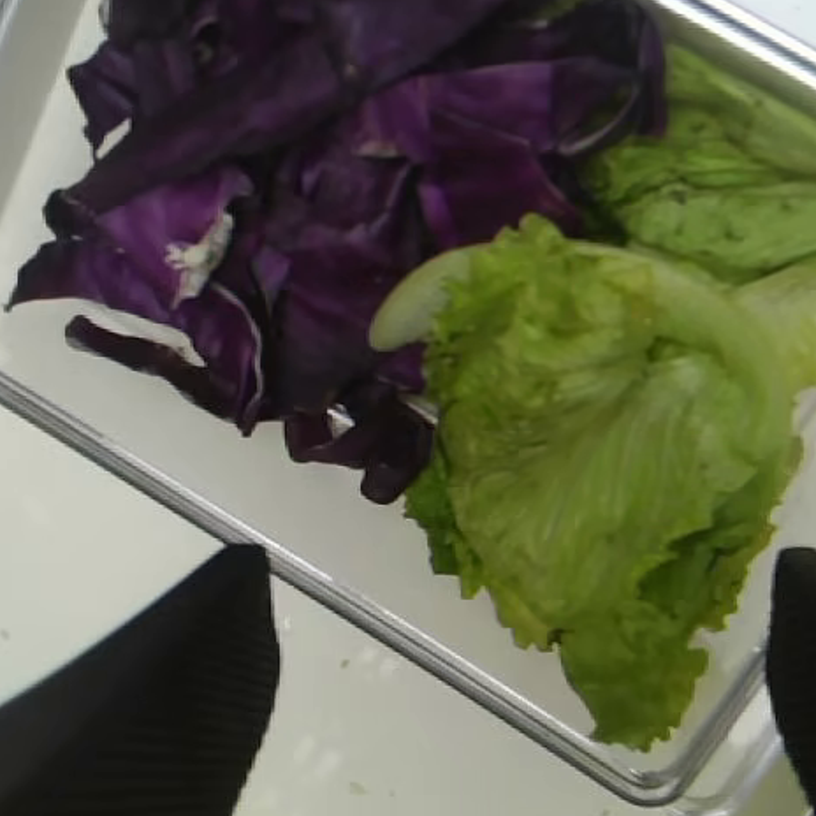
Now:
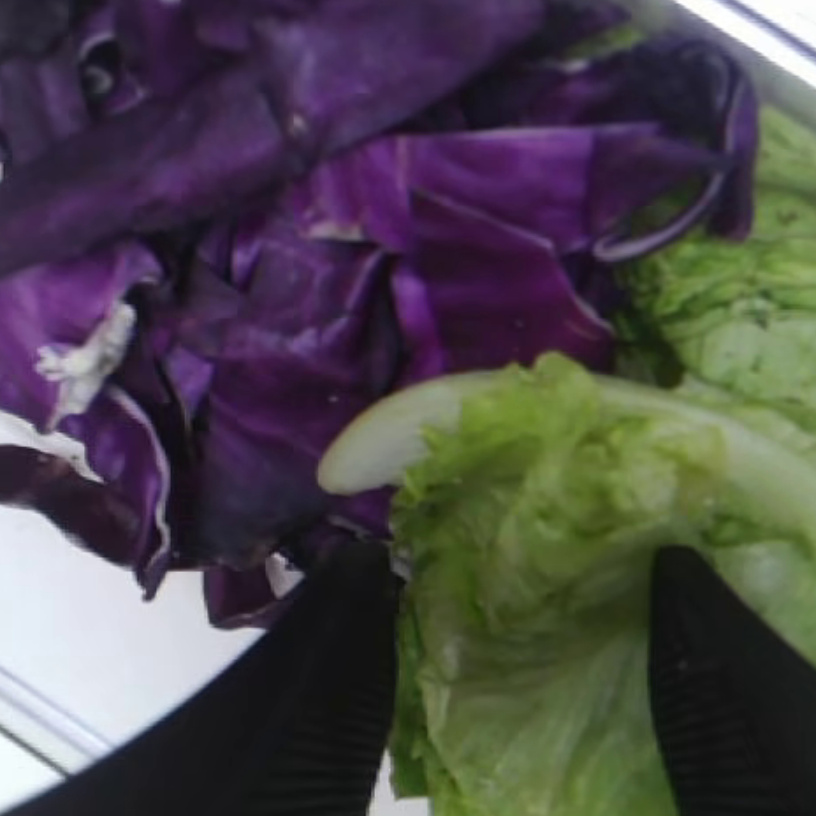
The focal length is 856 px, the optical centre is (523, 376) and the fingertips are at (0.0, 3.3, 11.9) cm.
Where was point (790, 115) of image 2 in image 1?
[688, 48]
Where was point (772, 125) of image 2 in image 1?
[676, 56]
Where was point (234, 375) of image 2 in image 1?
[306, 263]
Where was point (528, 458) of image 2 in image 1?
[518, 297]
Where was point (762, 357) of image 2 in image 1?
[682, 224]
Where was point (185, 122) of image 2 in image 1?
[269, 75]
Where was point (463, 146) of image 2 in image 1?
[464, 79]
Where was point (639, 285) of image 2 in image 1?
[596, 183]
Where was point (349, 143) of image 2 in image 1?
[386, 81]
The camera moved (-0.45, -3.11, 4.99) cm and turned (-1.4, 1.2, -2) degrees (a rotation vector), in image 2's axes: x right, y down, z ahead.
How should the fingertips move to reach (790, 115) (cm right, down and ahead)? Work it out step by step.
Same point in image 1: (688, 48)
Lens distortion: small
With the camera's turn undone = (688, 48) rotated by (1.4, -1.2, 2) degrees = (683, 31)
Shift in x = 683 - 790 = -107 px
Pixels from centre = 683 - 523 = 160 px
Depth = (focal length · move right - pixels from centre · move ahead) / shift = (856 · (-0.45) - 160 · 4.99) / (-107) = (-385.2 - 798.4) / (-107) = -1183.6 / (-107) = 11.1 cm
Right of the camera = (x - centre x) · depth / focal length = (790 - 523) · 11.1 / 856 = 3.5 cm
Down from the camera = (y - centre y) · depth / focal length = (115 - 376) · 11.1 / 856 = -3.4 cm
Offset = (right, down, depth) - fingertips = (3.5, -3.4, 11.1) - (0.0, 3.3, 11.9) = (3.5, -6.7, -0.8) cm
Between the fingers? no
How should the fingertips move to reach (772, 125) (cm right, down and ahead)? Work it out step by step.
Same point in image 1: (676, 56)
Lens distortion: small
With the camera's turn undone = (676, 56) rotated by (1.4, -1.2, 2) degrees = (670, 38)
Shift in x = 670 - 772 = -102 px
Pixels from centre = 670 - 523 = 147 px
Depth = (focal length · move right - pixels from centre · move ahead) / shift = (856 · (-0.45) - 147 · 4.99) / (-102) = (-385.2 - 733.53) / (-102) = -1118.73 / (-102) = 11.0 cm
Right of the camera = (x - centre x) · depth / focal length = (772 - 523) · 11.0 / 856 = 3.2 cm
Down from the camera = (y - centre y) · depth / focal length = (125 - 376) · 11.0 / 856 = -3.2 cm
Offset = (right, down, depth) - fingertips = (3.2, -3.2, 11.0) - (0.0, 3.3, 11.9) = (3.2, -6.5, -0.9) cm
Between the fingers? no
